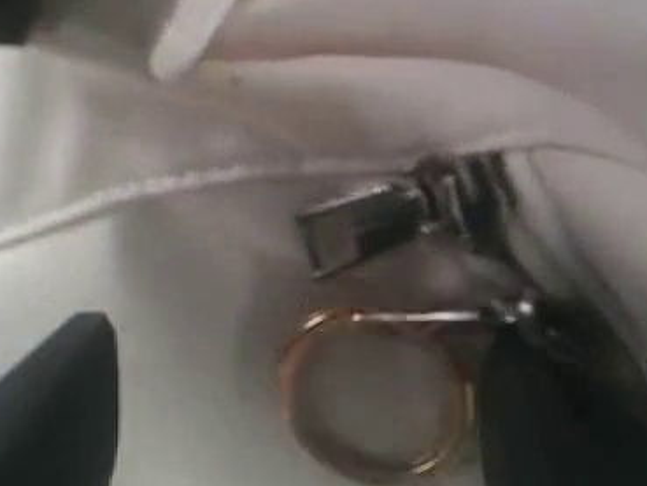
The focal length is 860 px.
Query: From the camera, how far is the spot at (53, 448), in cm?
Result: 9.3
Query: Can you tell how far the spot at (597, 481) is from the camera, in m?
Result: 0.087
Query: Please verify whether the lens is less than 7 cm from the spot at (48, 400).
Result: No
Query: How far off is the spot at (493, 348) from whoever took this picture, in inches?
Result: 4.6
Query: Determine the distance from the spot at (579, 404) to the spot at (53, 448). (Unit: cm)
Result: 5.7
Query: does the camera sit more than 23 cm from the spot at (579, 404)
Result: No
